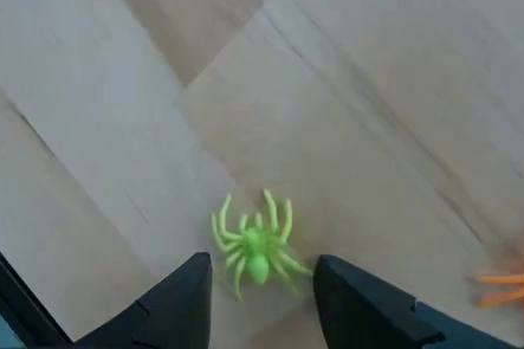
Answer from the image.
fingertip-to-lime-green spider decoration near (253,247) distance = 0.7 centimetres
